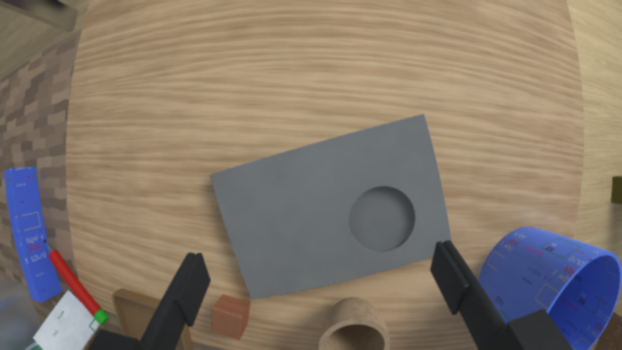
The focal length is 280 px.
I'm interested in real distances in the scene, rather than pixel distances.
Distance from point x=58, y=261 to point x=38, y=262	4.5 centimeters
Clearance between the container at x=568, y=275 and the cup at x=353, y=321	9.4 centimeters
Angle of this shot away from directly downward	6 deg
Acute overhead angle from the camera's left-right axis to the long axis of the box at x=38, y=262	84 deg
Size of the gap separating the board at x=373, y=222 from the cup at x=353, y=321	1.6 centimeters
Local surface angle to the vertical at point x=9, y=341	0 deg
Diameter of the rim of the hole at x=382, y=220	5.3 centimeters
